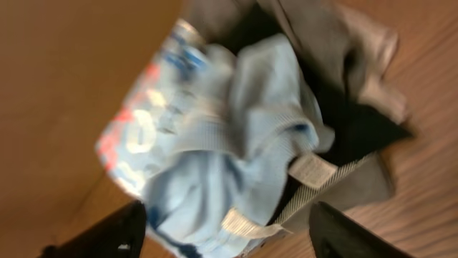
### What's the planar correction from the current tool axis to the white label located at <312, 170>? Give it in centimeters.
6.7 cm to the right; 3.6 cm down.

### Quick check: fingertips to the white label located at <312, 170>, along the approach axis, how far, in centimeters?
8.2 cm.

